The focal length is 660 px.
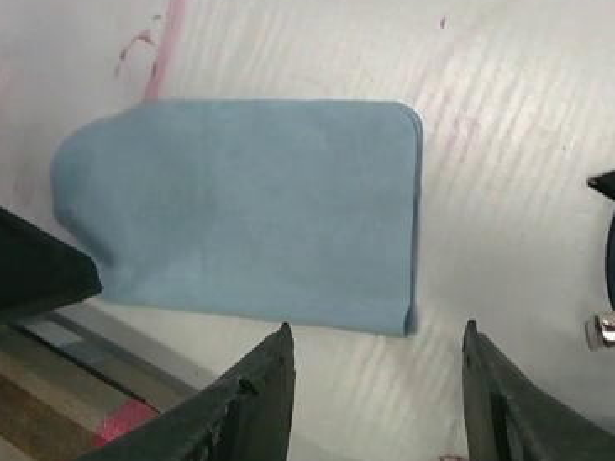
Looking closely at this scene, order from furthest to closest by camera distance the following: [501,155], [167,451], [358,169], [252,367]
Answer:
1. [358,169]
2. [501,155]
3. [252,367]
4. [167,451]

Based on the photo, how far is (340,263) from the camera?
0.666 feet

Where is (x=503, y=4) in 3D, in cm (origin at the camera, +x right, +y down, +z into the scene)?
(5.3, -6.2, 17.6)

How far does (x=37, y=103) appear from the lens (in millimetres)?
264

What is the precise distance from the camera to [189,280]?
232 mm

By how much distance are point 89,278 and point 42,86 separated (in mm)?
83

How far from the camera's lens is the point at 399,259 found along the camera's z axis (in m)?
0.193

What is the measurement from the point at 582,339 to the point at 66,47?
0.205 metres

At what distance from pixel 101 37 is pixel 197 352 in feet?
0.379

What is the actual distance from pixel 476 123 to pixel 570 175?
3.0 centimetres

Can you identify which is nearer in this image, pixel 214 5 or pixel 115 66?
pixel 214 5

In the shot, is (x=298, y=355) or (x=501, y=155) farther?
(x=298, y=355)

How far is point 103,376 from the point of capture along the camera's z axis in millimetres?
222

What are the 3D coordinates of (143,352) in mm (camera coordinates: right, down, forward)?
(-57, 43, 242)

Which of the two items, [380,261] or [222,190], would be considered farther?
[222,190]

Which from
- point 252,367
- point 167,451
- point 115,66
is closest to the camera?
point 167,451

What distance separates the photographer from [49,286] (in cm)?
21.2

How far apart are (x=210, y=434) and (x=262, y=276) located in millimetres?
126

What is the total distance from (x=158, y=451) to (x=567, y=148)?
0.428 feet

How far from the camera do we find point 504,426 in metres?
0.088

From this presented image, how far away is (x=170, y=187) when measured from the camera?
234mm

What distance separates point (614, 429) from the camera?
164 mm

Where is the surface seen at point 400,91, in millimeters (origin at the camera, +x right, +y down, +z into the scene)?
(27, -40, 192)
